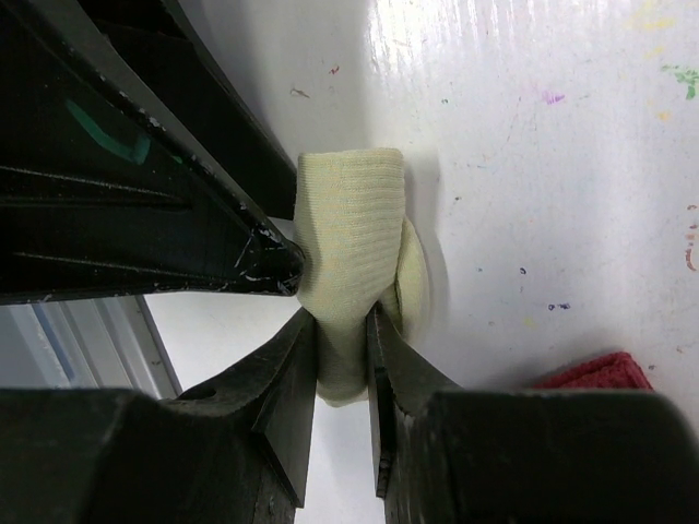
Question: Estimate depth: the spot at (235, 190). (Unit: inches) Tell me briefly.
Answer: The spot at (235, 190) is at a depth of 3.9 inches.

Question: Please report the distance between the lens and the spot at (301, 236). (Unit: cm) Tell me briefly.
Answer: The spot at (301, 236) is at a depth of 12.3 centimeters.

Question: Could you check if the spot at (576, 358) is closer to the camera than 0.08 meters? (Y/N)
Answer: N

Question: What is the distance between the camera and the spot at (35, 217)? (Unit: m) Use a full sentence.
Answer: From where the picture was taken, the spot at (35, 217) is about 0.095 meters away.

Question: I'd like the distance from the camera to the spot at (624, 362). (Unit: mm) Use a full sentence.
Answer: The estimated depth of the spot at (624, 362) from the camera is 124 millimeters.

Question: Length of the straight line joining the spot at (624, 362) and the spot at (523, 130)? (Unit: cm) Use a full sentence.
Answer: The vector from the spot at (624, 362) to the spot at (523, 130) has a length of 7.4 centimeters.

